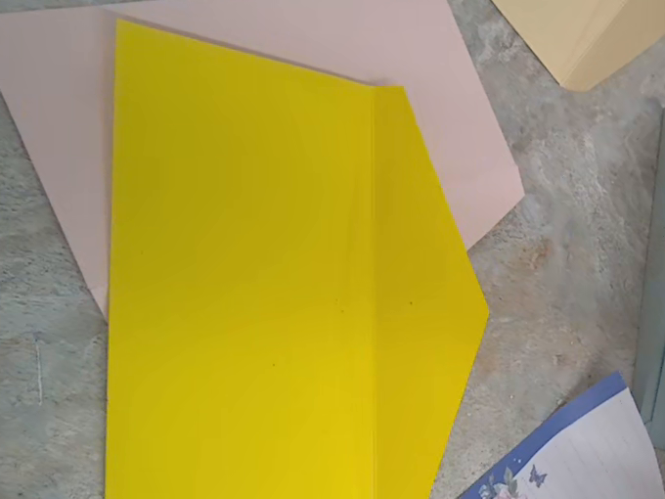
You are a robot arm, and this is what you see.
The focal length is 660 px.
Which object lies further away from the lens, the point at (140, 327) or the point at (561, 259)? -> The point at (561, 259)
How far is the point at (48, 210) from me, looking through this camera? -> 0.315 meters
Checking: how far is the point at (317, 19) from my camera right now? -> 0.371 meters
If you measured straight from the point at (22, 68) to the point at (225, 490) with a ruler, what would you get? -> 0.177 meters
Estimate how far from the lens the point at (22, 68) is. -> 0.327 meters
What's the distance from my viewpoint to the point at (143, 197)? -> 0.321 meters
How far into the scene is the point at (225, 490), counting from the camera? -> 0.294 meters
